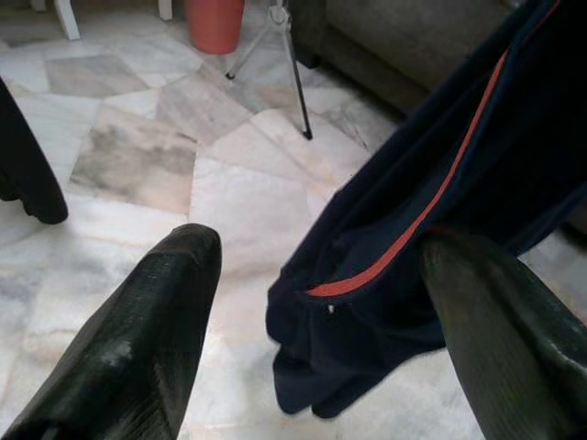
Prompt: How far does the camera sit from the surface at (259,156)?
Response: roughly 1122 mm

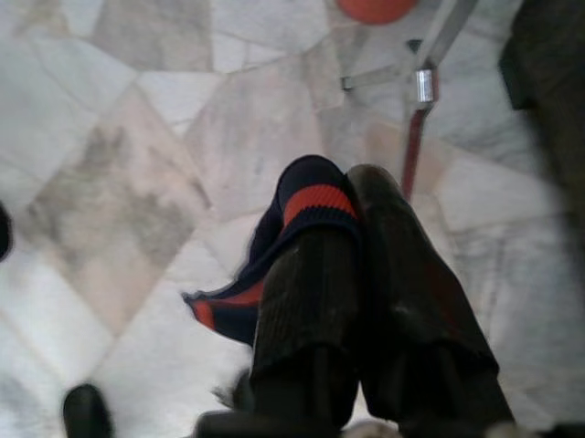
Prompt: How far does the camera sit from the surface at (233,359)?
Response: roughly 639 mm

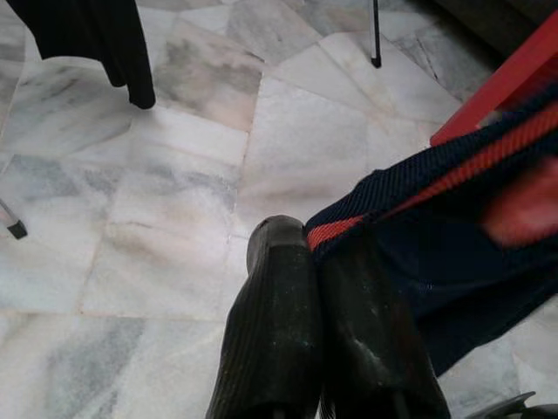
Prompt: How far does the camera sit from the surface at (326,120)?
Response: roughly 980 mm

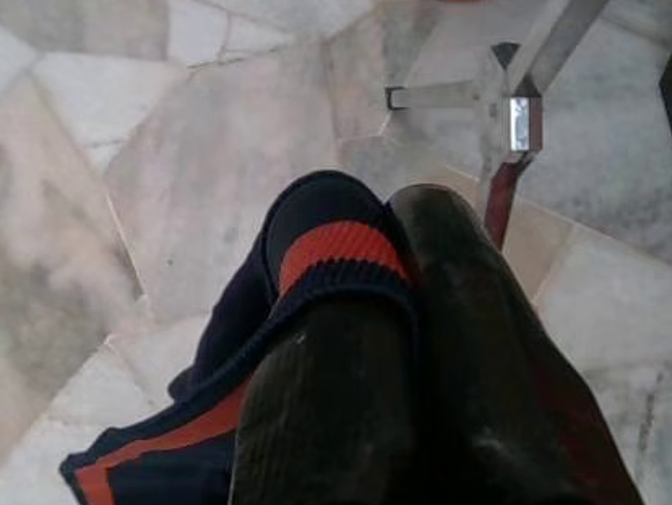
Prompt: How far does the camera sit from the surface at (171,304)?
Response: roughly 707 mm

